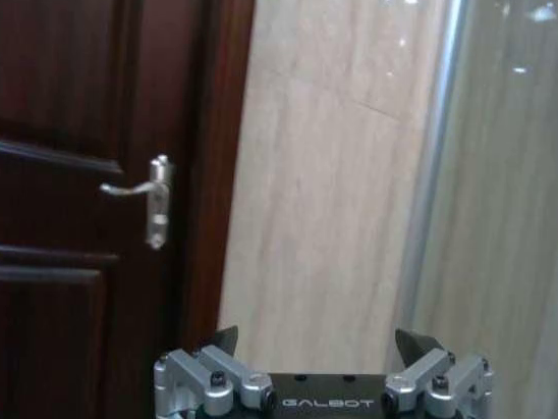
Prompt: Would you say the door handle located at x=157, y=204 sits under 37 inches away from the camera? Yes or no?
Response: yes

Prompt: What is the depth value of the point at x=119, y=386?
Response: about 28.7 inches

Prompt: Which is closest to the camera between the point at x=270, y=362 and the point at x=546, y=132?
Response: the point at x=270, y=362

